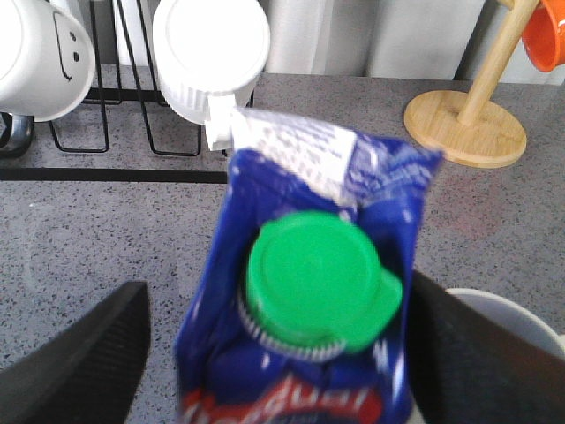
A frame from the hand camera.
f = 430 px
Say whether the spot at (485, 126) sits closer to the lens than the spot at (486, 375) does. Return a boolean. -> false
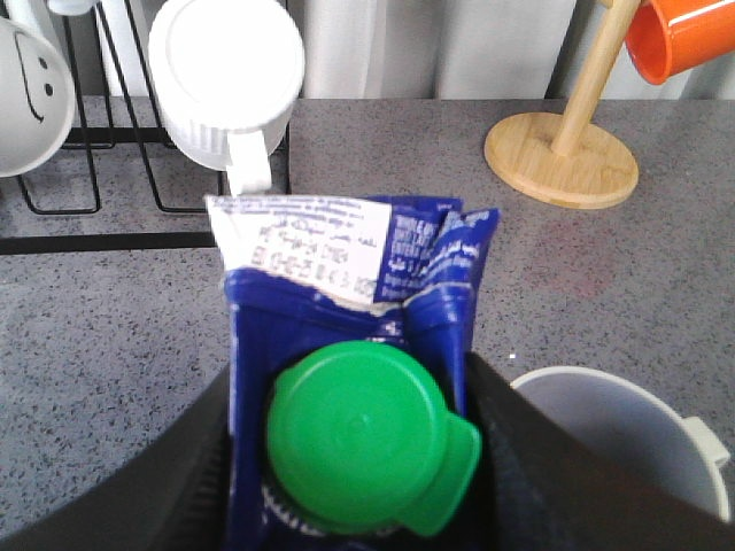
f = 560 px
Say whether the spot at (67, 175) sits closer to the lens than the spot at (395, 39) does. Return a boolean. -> true
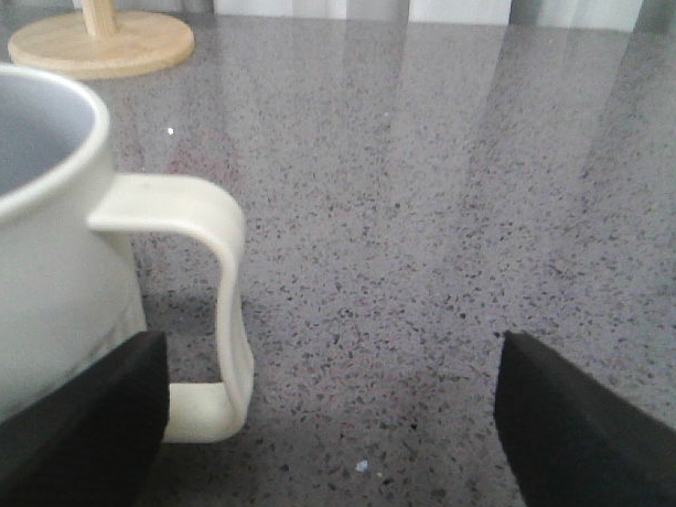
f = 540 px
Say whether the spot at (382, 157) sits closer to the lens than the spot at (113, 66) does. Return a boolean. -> true
